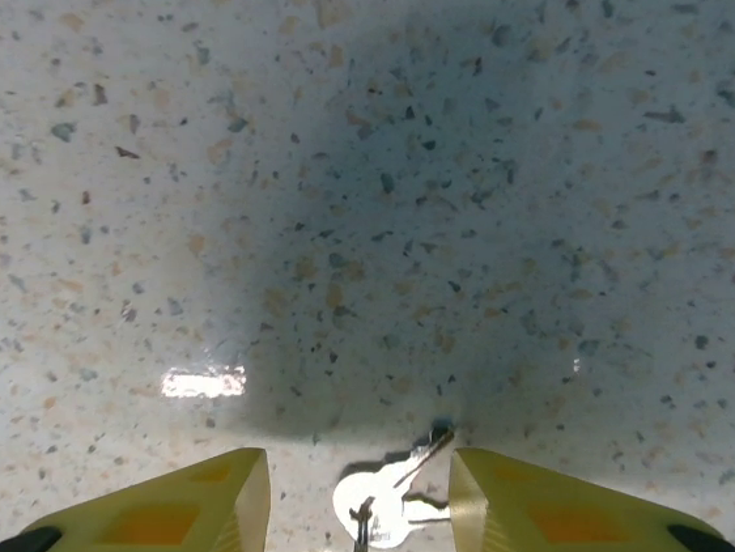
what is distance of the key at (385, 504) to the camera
roughly 10.4 cm
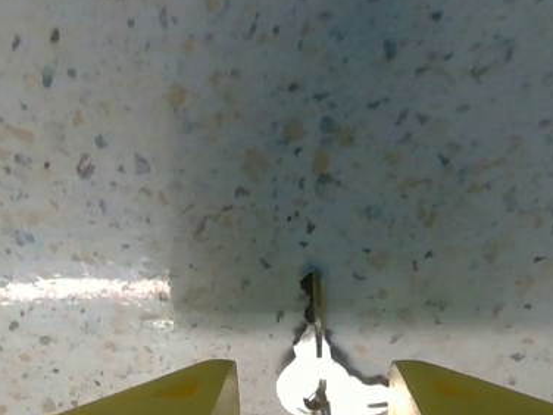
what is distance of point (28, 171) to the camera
roughly 10.2 cm
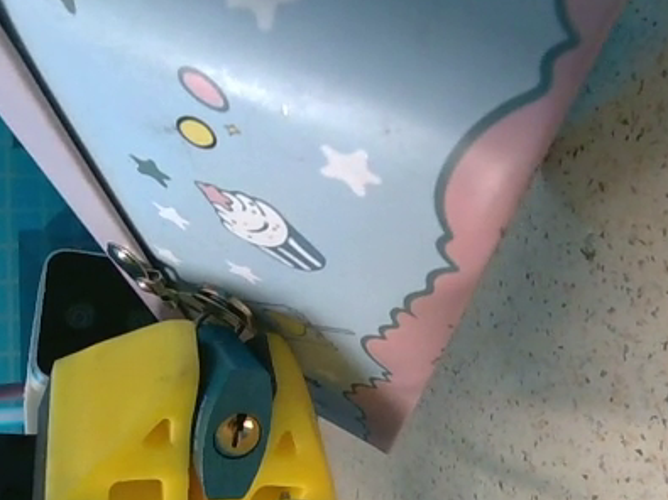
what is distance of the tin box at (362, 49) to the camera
roughly 5.7 cm
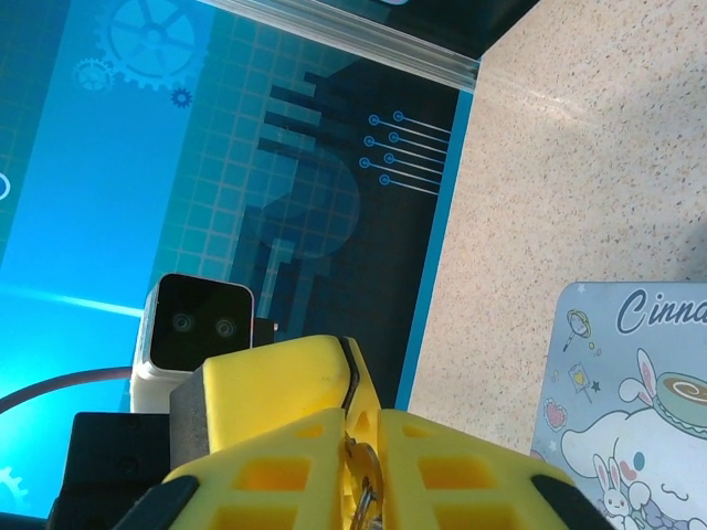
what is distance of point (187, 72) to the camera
roughly 64.8 cm
